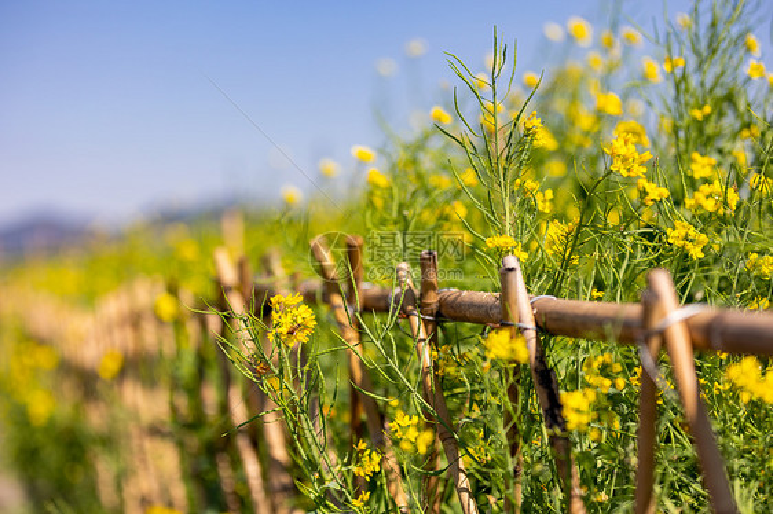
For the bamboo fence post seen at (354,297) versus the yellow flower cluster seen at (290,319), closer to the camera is the yellow flower cluster.
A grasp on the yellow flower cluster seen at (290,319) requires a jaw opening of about 5.6 centimetres.
